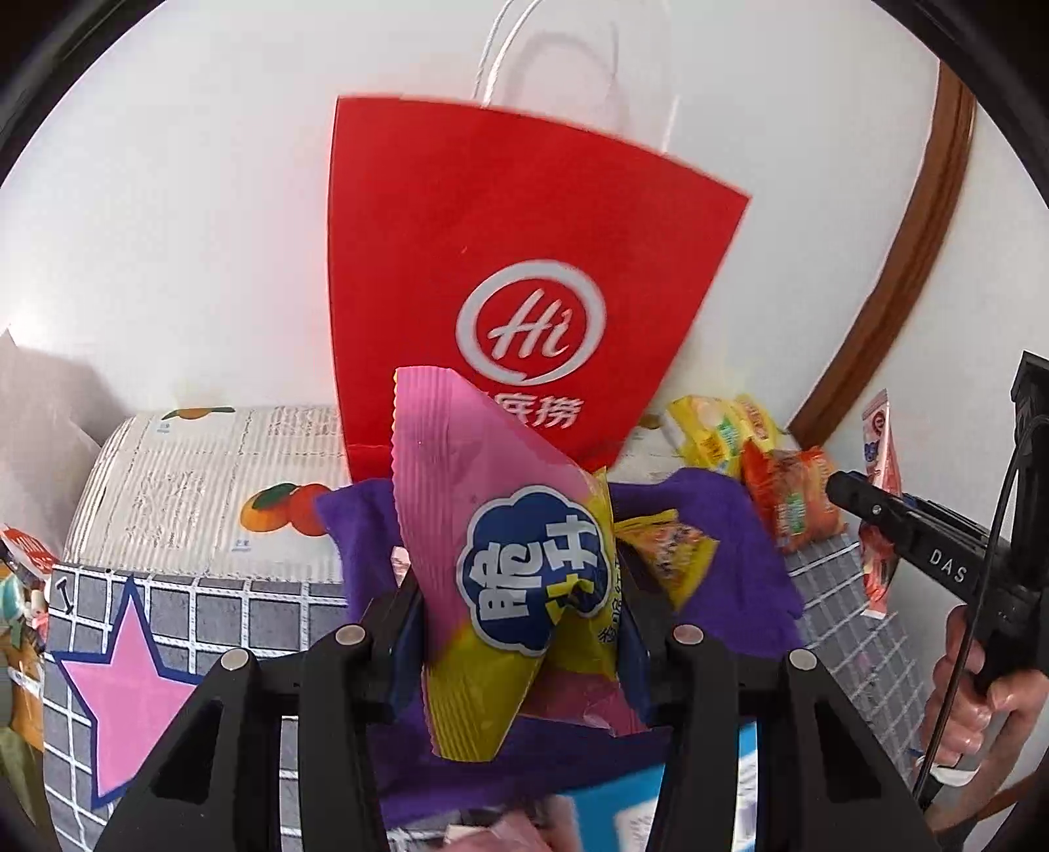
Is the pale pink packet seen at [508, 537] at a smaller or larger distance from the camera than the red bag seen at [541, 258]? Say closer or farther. Closer
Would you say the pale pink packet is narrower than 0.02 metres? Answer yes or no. No
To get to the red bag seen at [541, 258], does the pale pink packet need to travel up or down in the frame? Up
